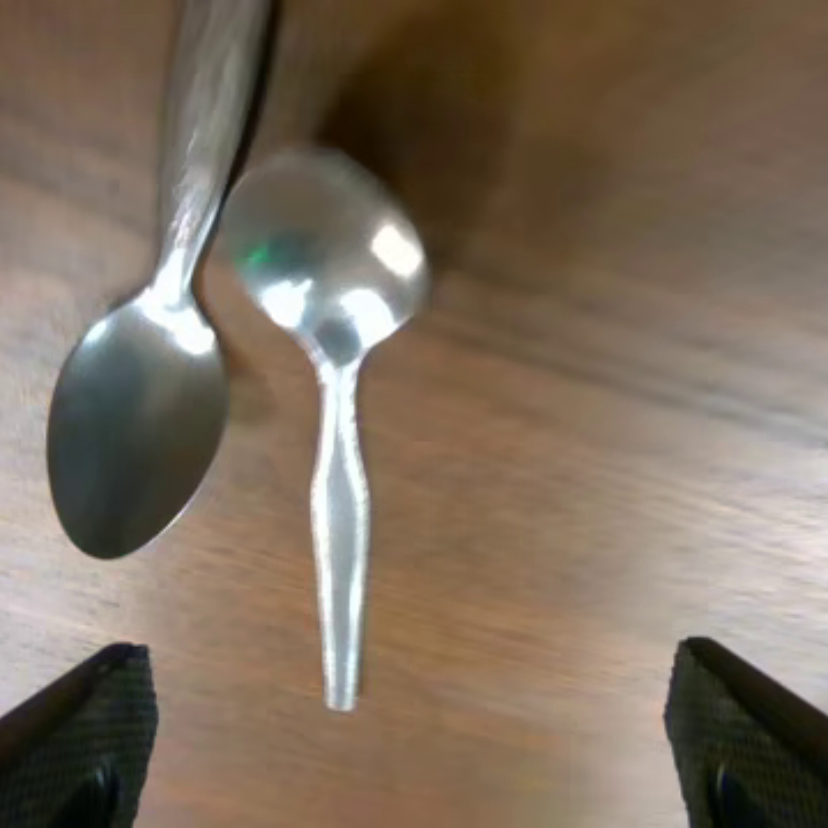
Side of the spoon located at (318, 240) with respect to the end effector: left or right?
left

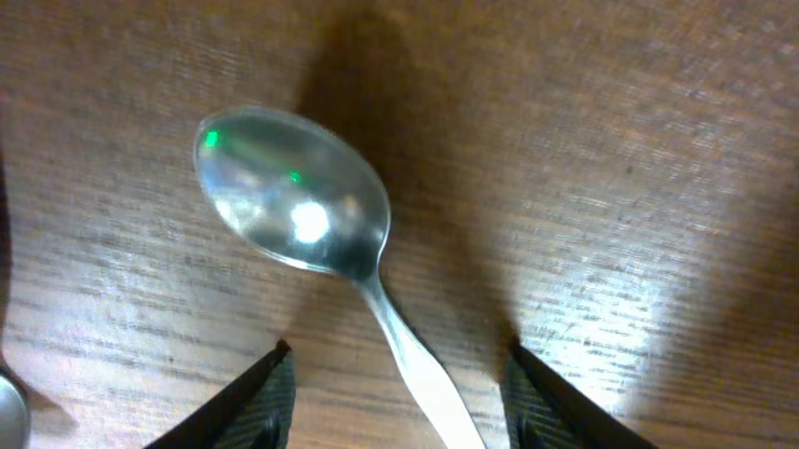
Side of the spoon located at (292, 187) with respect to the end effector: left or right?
left

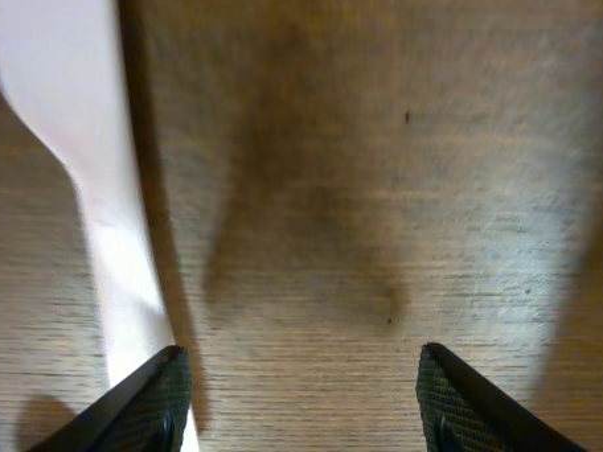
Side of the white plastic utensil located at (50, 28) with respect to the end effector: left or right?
left

